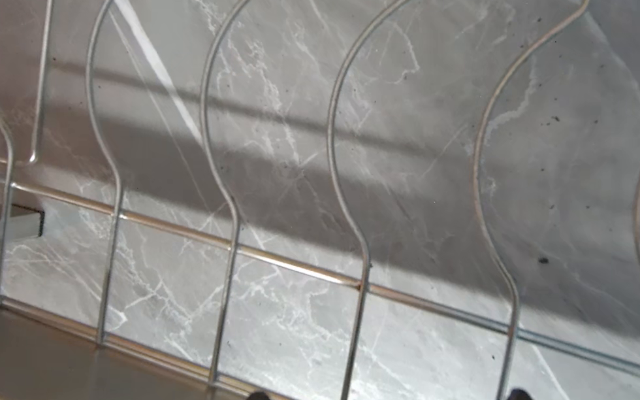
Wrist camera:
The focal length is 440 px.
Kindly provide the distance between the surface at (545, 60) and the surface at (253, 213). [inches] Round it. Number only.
5
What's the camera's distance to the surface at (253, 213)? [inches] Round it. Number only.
7
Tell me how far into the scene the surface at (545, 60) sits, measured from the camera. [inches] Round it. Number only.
5
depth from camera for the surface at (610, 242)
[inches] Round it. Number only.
5
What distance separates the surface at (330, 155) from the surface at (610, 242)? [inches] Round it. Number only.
4
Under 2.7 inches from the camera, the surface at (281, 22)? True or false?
False
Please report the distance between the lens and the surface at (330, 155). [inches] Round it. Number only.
6
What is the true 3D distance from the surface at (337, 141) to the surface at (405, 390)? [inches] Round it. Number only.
3
